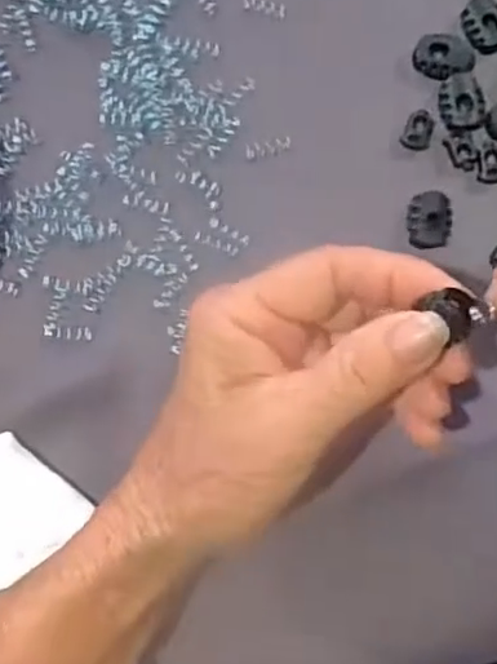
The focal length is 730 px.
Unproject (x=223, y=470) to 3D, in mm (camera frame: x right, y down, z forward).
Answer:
(-7, 41, 222)

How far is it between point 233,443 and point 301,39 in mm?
175

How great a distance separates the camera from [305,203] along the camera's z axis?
0.296m

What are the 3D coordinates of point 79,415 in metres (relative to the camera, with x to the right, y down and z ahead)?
(-0.067, 0.033, 0.291)

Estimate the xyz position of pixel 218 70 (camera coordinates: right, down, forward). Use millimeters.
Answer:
(-12, -108, 297)

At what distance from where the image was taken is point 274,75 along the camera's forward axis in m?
0.298

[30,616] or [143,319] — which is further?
[143,319]

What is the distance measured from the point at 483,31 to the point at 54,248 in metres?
0.194

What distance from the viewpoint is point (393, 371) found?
8.45 inches

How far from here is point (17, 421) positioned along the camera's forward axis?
0.951 ft

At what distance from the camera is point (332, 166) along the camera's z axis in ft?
0.978

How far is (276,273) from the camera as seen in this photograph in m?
0.227

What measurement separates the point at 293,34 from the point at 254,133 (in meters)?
0.046

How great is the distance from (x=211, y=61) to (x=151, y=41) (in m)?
0.026

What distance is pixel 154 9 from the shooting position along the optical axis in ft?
0.978

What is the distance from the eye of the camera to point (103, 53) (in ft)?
0.976

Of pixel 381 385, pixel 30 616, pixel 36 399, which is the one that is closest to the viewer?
pixel 381 385

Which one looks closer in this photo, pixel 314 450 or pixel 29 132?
pixel 314 450

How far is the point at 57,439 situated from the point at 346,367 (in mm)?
132

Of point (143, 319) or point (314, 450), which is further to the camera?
point (143, 319)

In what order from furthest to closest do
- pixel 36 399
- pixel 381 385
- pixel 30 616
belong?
pixel 36 399, pixel 30 616, pixel 381 385

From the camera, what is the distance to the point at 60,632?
0.792 feet

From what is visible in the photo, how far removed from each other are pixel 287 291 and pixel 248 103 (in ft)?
0.352
